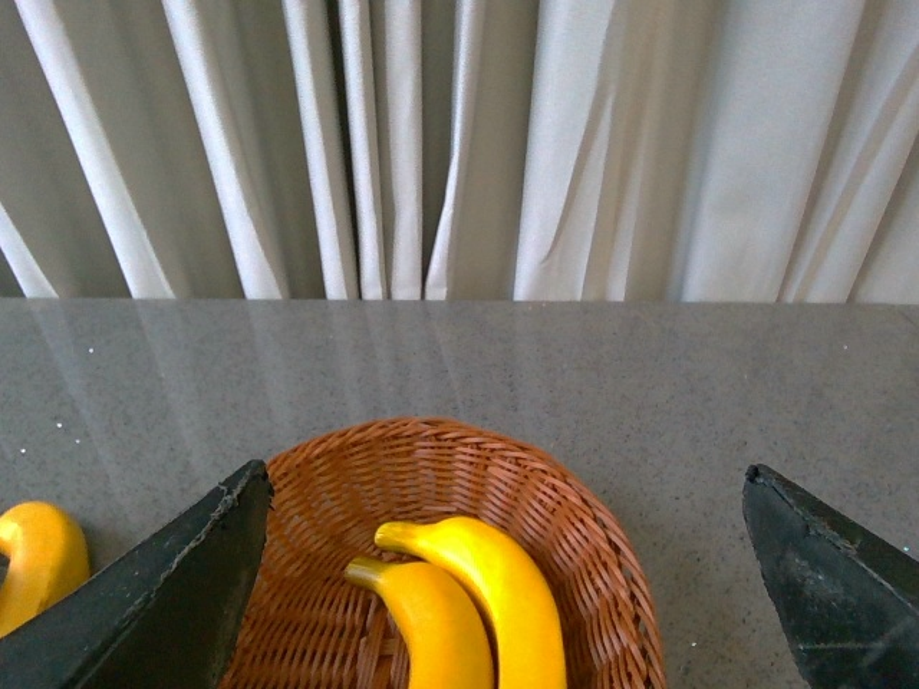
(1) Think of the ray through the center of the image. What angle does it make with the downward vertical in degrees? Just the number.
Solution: 58
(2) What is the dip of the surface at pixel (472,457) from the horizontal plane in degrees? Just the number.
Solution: 74
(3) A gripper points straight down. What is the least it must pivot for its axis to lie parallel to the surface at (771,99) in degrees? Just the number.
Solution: 5
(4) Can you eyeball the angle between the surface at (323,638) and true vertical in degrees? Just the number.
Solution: 89
